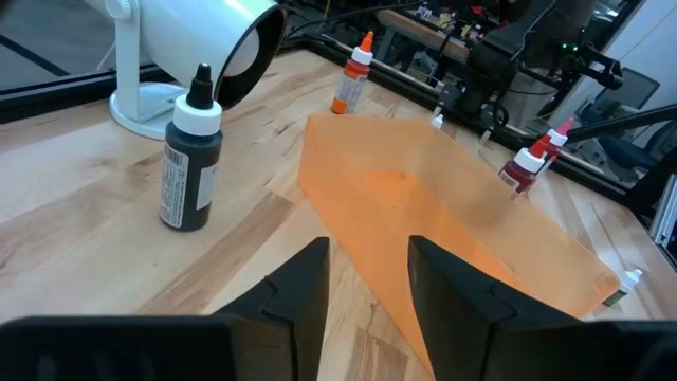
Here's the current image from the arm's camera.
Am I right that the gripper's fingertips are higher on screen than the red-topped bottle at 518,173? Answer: No.
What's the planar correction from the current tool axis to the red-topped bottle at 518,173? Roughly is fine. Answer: To line the gripper up with the red-topped bottle at 518,173 in its own frame, it should move 19 centimeters right and 5 centimeters down.
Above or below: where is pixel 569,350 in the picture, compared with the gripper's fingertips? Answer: Pixel 569,350 appears below the gripper's fingertips in the picture.
